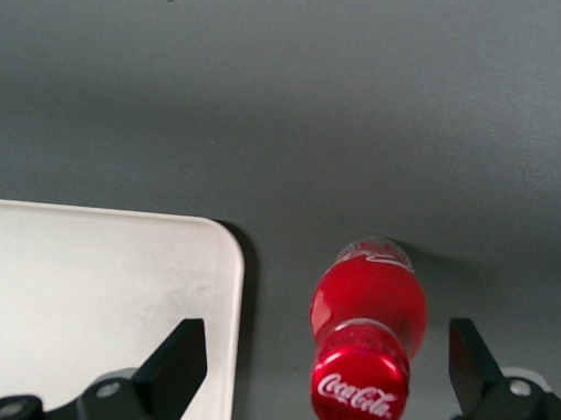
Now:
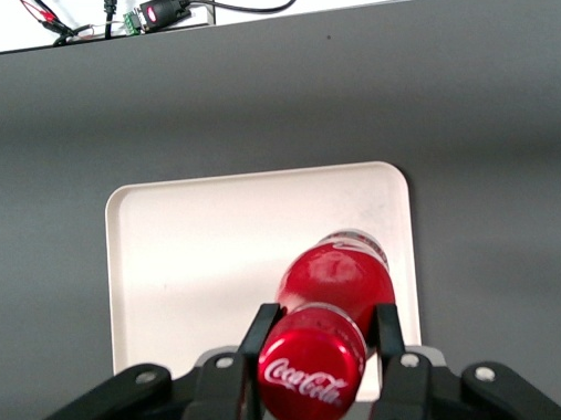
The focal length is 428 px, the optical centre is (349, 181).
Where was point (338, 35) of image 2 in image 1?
[185, 1]
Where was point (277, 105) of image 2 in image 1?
[69, 94]
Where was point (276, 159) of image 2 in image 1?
[51, 181]
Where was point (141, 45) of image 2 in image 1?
out of view
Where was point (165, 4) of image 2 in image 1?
out of view
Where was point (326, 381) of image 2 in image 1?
moved
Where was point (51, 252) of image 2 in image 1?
out of view
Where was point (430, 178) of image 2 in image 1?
[287, 257]
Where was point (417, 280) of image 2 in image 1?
[238, 417]
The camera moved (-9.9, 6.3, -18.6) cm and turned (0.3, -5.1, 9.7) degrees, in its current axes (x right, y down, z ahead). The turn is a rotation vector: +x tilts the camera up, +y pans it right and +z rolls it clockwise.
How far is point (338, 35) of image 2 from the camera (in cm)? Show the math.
In image 1: (185, 1)
Lens distortion: small
Without the rotation = (185, 1) rotated by (-0.3, 5.1, -9.7) degrees = (201, 35)
Parallax in x = 201 - 338 = -137 px
Pixels from centre = 201 - 349 = -148 px
Depth = (focal length * move right - pixels from centre * move ahead) / parallax = (428 * (-9.9) - (-148) * (-18.6)) / (-137) = (-4237.2 - 2752.8) / (-137) = -6990 / (-137) = 51.0 cm
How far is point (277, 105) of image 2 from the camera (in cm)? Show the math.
In image 1: (69, 94)
Lens distortion: small
Without the rotation = (69, 94) rotated by (-0.3, 5.1, -9.7) degrees = (111, 144)
Parallax in x = 111 - 277 = -166 px
Pixels from centre = 111 - 349 = -238 px
Depth = (focal length * move right - pixels from centre * move ahead) / parallax = (428 * (-9.9) - (-238) * (-18.6)) / (-166) = (-4237.2 - 4426.8) / (-166) = -8664 / (-166) = 52.2 cm
